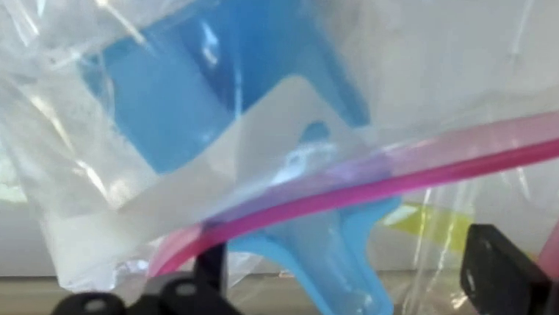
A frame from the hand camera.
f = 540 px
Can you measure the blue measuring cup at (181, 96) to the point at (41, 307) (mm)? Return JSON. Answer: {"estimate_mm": 181}
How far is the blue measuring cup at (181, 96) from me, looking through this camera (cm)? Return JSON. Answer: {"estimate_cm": 18.9}
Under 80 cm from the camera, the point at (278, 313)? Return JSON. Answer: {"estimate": true}
